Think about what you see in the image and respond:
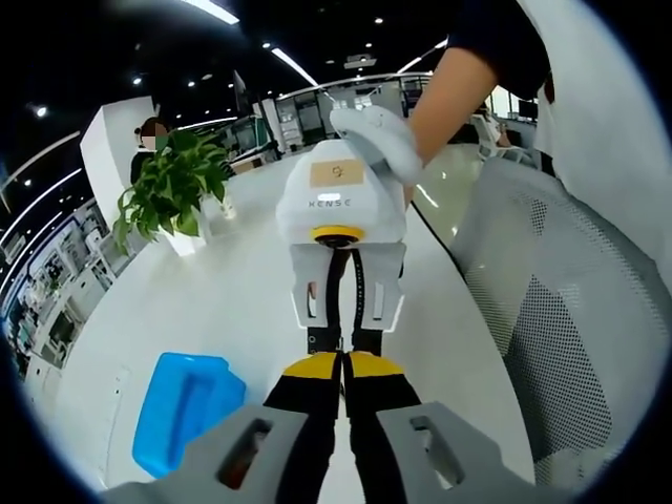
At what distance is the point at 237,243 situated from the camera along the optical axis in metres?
0.510

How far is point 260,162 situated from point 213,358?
295.4 cm

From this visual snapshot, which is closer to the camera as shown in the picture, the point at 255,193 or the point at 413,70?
the point at 255,193

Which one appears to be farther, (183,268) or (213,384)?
(183,268)

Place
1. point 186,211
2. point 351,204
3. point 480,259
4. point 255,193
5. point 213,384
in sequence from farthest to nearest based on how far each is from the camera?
point 255,193 > point 186,211 > point 480,259 > point 213,384 > point 351,204

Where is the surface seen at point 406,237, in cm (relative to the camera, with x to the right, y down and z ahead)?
(11.5, -2.6, 36.9)

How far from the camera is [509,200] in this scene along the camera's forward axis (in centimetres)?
20.4

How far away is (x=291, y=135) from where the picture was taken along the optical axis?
5092mm

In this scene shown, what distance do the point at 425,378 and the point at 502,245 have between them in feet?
0.597

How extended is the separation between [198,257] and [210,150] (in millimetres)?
285

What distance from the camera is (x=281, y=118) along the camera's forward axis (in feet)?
15.738

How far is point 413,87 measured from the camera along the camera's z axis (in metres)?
4.427

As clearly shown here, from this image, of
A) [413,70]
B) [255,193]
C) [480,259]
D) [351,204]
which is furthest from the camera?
[413,70]

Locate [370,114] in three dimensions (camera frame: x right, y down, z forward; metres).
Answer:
(0.015, -0.069, 0.095)

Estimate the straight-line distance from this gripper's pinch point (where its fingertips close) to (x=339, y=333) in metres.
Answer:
0.040

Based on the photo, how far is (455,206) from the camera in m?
2.103

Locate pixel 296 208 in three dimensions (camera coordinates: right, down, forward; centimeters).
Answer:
(-2.0, -2.0, 9.9)

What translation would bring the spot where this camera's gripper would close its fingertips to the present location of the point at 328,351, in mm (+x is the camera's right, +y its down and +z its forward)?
(-12, 13, 34)

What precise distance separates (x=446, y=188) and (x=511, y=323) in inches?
107.83

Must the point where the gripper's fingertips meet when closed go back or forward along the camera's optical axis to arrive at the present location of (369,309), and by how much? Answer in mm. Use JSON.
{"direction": "forward", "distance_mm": 34}

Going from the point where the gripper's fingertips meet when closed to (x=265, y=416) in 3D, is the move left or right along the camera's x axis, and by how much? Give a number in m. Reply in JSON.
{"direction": "left", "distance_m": 0.026}

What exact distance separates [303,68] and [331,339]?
568.8cm

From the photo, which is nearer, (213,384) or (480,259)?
(213,384)

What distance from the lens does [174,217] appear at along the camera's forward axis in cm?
42.2

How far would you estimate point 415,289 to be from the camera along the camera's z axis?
0.274m

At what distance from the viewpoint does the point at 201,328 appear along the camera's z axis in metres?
0.294

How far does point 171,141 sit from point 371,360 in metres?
0.633
